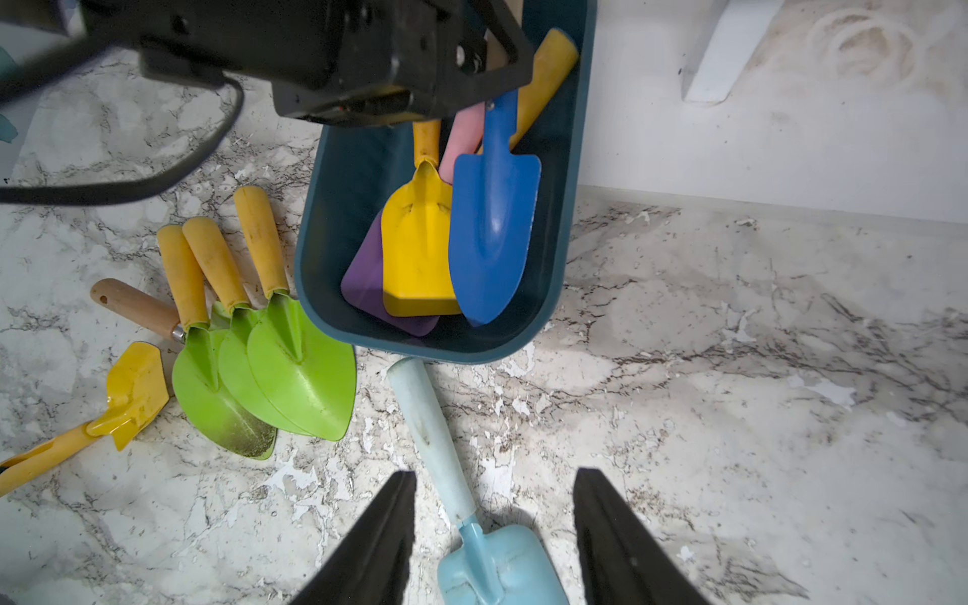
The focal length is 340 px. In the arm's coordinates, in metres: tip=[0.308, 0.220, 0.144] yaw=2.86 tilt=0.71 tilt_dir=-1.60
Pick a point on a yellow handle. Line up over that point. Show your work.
Yellow handle: pixel (253, 206)
Where the gripper would land: (529, 429)
Error right in the image ≈ -0.220 m
Error up in the image ≈ 0.156 m
Image right, in the arm's axes = (cos(yaw), sin(yaw)) = (cos(2.86), sin(2.86)) = (-0.961, 0.278)
Image up, in the arm's axes = (-sin(yaw), cos(yaw)) = (-0.278, -0.961)
Move = error right · image right + error up · image up = -0.220 · (-0.961, 0.278) + 0.156 · (-0.278, -0.961) = (0.168, -0.211) m
Target = tip + move = (0.308, 0.220) + (0.168, -0.211) = (0.476, 0.009) m
Length of the move = √(0.168² + (-0.211)²) = 0.270 m
Lined up before the move (within 0.02 m)? 0.270 ≥ 0.02, so no
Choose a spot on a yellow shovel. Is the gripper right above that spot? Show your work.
Yellow shovel: pixel (136, 376)
Where the gripper would land: (529, 429)
Error right in the image ≈ -0.325 m
Error up in the image ≈ 0.029 m
Image right, in the arm's axes = (cos(yaw), sin(yaw)) = (cos(2.86), sin(2.86)) = (-0.961, 0.278)
Image up, in the arm's axes = (-sin(yaw), cos(yaw)) = (-0.278, -0.961)
Move = error right · image right + error up · image up = -0.325 · (-0.961, 0.278) + 0.029 · (-0.278, -0.961) = (0.304, -0.118) m
Target = tip + move = (0.308, 0.220) + (0.304, -0.118) = (0.612, 0.102) m
Length of the move = √(0.304² + (-0.118)²) = 0.326 m
Lined up (within 0.02 m)? 0.326 ≥ 0.02, so no
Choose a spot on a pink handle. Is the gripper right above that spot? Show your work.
Pink handle: pixel (469, 120)
Where the gripper would land: (529, 429)
Error right in the image ≈ -0.034 m
Error up in the image ≈ 0.191 m
Image right, in the arm's axes = (cos(yaw), sin(yaw)) = (cos(2.86), sin(2.86)) = (-0.961, 0.278)
Image up, in the arm's axes = (-sin(yaw), cos(yaw)) = (-0.278, -0.961)
Move = error right · image right + error up · image up = -0.034 · (-0.961, 0.278) + 0.191 · (-0.278, -0.961) = (-0.020, -0.193) m
Target = tip + move = (0.308, 0.220) + (-0.020, -0.193) = (0.288, 0.027) m
Length of the move = √((-0.020)² + (-0.193)²) = 0.194 m
Lined up (within 0.02 m)? 0.194 ≥ 0.02, so no
